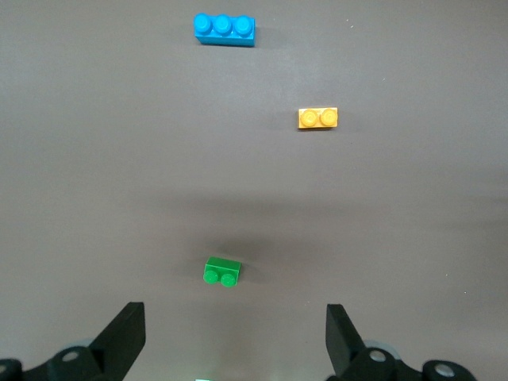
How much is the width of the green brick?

~0.044 metres

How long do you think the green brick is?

~0.065 metres

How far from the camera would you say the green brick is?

~0.559 metres

